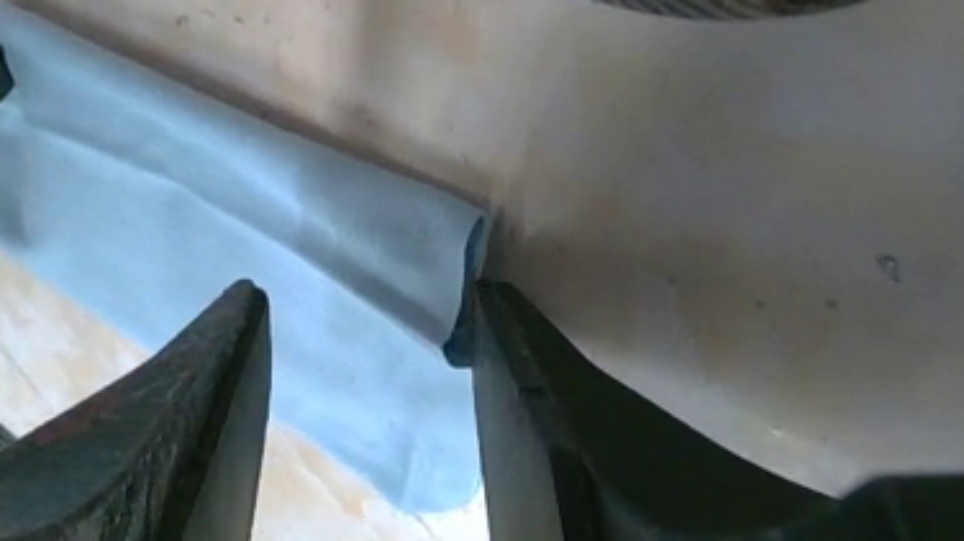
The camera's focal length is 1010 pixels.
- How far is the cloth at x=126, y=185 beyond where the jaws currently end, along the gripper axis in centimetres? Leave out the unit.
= 4.4
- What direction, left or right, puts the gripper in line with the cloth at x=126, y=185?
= left
